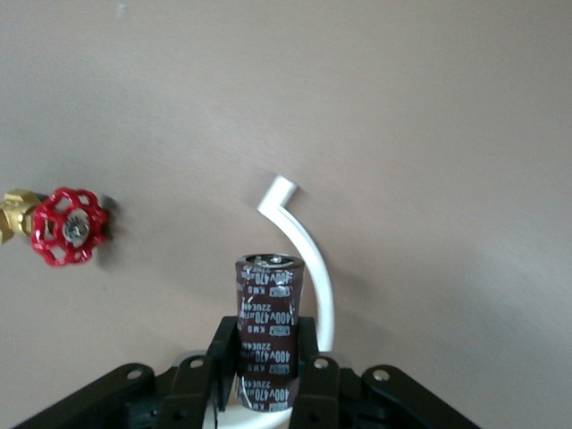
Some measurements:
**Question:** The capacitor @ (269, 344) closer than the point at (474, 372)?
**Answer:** yes

